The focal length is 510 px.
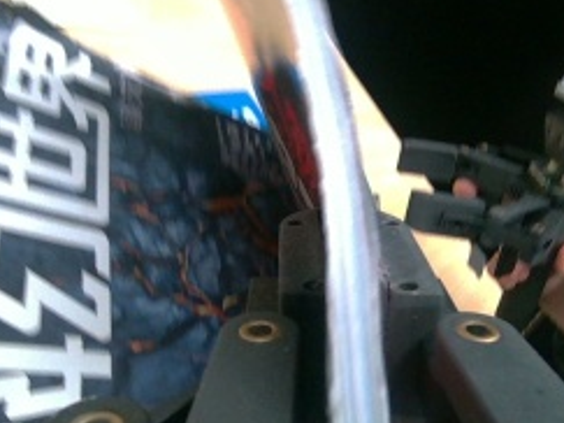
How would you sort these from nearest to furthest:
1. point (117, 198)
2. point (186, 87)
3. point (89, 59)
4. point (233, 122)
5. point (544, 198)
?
point (117, 198) → point (89, 59) → point (233, 122) → point (544, 198) → point (186, 87)

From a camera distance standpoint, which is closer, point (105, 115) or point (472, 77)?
point (105, 115)

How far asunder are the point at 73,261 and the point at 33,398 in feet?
0.151

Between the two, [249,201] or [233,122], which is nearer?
[249,201]

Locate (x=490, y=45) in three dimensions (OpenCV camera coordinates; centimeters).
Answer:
(45.7, -36.3, 110.0)

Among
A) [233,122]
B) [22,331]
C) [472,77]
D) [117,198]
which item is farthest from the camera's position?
[472,77]

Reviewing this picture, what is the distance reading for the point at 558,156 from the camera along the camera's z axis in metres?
0.313

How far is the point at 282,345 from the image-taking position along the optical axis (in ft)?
0.226

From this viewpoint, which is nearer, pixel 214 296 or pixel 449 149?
pixel 214 296

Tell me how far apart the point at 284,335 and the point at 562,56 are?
117.1 cm

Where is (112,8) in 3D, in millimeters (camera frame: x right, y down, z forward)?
(-113, -135, 339)

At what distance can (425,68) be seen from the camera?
118.8 cm

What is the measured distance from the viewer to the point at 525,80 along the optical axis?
3.538 ft

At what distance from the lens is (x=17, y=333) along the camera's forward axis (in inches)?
5.55

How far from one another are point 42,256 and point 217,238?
75mm

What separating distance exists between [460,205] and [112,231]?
0.187 meters

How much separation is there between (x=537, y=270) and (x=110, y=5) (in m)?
0.326

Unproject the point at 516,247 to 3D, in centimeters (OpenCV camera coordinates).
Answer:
(12.6, 1.9, 26.8)

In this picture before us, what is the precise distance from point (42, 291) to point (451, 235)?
0.218 m

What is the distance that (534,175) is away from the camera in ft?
1.044

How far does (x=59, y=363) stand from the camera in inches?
5.68

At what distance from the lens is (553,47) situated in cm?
103.7

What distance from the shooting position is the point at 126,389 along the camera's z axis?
15.4cm
